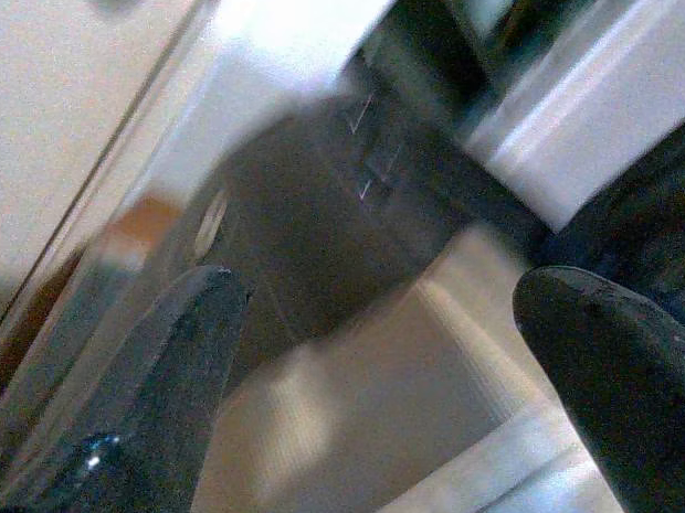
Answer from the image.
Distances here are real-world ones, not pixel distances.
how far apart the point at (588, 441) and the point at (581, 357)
1.5 centimetres
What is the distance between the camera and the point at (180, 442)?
6.9 centimetres
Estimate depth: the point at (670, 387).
6.4 centimetres
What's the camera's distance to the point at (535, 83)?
96.7 centimetres
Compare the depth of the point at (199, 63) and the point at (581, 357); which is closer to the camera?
The point at (581, 357)
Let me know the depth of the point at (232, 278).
9.8 centimetres
